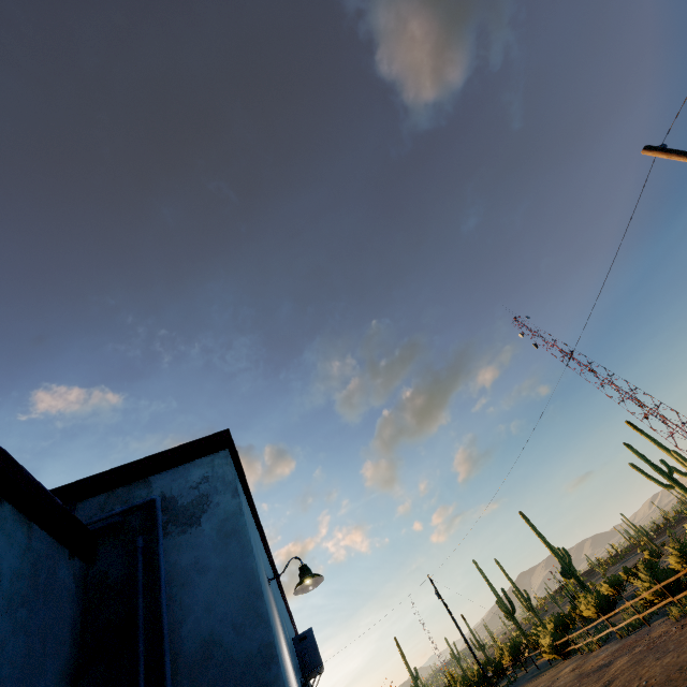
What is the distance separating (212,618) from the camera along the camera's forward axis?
3.25 meters

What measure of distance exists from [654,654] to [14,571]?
13946 mm

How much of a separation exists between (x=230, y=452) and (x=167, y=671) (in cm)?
225

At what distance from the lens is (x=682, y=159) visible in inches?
317

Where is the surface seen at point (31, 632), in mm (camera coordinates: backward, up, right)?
(-2602, -2191, -2362)

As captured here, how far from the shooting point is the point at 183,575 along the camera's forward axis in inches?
139

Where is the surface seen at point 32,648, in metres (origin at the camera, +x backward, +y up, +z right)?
(-2.57, -2.28, -2.32)

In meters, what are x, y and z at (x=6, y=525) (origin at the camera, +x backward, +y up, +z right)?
(-2.67, -1.42, -2.62)

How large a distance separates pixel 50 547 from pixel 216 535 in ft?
4.76

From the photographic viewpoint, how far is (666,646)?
8.99m

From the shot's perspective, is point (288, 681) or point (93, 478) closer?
point (288, 681)

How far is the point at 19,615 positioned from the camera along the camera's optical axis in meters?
2.54

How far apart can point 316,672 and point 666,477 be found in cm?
3603

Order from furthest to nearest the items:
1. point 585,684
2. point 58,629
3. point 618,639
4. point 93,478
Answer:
point 618,639, point 585,684, point 93,478, point 58,629

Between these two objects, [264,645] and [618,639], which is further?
[618,639]

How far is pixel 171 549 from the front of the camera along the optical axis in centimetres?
371

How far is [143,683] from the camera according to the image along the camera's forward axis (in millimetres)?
2826

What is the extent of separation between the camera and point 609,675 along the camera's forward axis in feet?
32.4

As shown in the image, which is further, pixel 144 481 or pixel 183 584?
pixel 144 481

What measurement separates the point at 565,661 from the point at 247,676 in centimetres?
2700

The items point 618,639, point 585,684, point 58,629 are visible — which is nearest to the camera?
point 58,629

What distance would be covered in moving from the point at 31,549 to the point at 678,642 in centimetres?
1382

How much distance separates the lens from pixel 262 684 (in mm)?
2904
